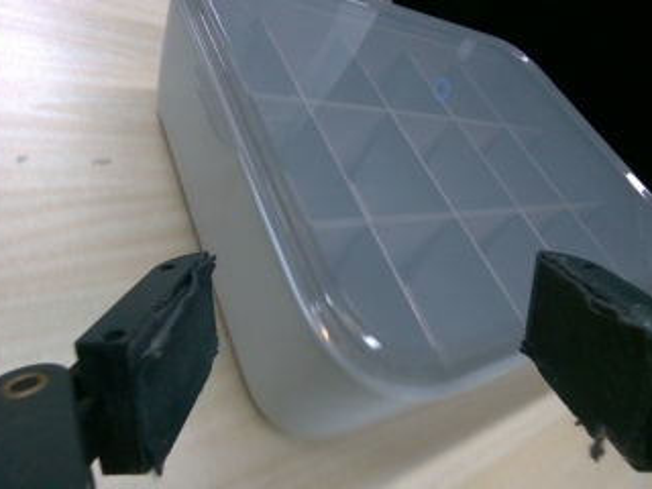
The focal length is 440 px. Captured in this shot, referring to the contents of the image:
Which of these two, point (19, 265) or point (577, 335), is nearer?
point (577, 335)

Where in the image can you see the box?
[355,306]

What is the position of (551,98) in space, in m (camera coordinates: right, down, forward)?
(0.184, -0.119, 0.353)

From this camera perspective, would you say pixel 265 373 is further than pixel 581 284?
Yes

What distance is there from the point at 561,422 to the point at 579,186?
0.501ft

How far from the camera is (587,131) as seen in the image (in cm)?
34.5

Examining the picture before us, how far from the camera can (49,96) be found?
0.232m

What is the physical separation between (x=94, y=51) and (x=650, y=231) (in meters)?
0.370

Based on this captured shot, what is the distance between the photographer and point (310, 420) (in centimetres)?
16.7

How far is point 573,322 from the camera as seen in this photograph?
0.082 m

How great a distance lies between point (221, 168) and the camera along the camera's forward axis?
0.178 m

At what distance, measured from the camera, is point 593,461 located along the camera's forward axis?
10.16 inches

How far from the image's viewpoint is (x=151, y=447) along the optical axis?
6.8cm

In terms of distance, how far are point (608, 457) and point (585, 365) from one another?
9.99 inches

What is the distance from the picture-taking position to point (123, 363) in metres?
0.063

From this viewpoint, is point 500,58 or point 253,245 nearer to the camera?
point 253,245

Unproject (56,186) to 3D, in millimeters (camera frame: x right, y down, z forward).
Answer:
(-123, -27, 205)

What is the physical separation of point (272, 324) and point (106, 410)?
0.090 metres
